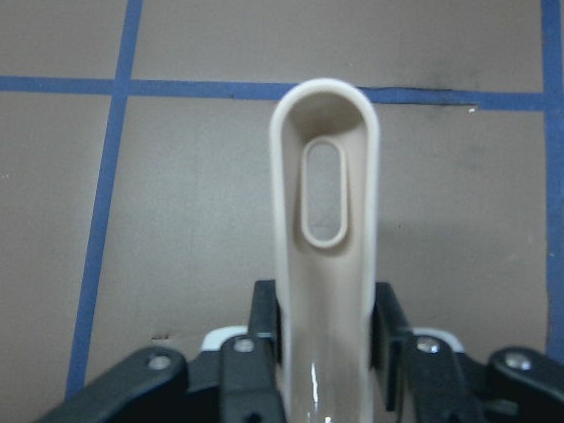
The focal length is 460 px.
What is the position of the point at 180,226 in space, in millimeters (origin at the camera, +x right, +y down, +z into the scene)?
(-57, 8, 263)

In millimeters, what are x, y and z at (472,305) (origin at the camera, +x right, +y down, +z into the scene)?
(94, 46, 227)

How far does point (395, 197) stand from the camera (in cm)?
24.4

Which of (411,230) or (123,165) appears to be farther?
(123,165)

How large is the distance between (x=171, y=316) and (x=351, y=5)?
205mm

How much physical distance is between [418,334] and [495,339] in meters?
0.13

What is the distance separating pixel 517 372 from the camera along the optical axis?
99 mm

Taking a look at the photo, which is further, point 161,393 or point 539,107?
point 539,107

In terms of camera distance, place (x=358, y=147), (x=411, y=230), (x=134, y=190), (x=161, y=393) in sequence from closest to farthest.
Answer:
(x=161, y=393), (x=358, y=147), (x=411, y=230), (x=134, y=190)

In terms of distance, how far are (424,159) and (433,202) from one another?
2.4cm

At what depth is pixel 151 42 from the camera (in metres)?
0.29

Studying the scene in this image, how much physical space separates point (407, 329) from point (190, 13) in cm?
24.3

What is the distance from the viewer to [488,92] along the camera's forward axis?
245 mm

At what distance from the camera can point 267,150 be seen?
0.26 metres

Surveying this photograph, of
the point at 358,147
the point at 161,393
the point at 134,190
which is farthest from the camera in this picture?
the point at 134,190

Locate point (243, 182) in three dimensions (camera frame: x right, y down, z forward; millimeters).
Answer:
(-21, -16, 261)

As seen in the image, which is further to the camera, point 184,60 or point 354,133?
point 184,60

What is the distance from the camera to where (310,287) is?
157 mm

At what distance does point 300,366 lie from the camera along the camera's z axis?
0.524 feet

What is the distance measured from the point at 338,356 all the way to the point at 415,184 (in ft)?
0.39

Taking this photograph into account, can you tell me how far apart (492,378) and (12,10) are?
1.146ft

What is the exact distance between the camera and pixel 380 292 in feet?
0.47

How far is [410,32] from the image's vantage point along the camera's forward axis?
0.26m
